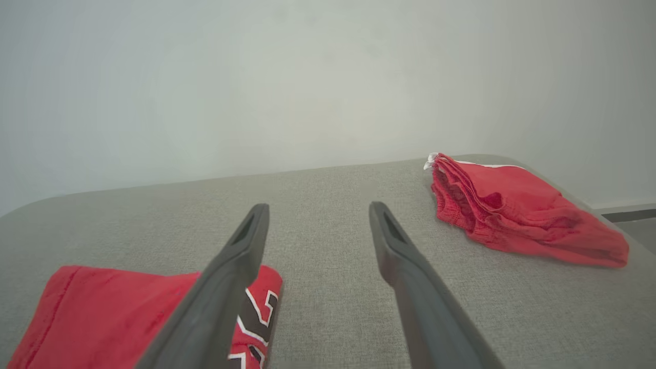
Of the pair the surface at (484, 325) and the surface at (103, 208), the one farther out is the surface at (103, 208).
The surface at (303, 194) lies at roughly 385mm from the camera.
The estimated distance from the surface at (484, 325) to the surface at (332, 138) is 491mm.
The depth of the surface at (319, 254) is 273mm.
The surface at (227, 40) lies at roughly 500mm from the camera.
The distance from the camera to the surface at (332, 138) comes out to 602mm.
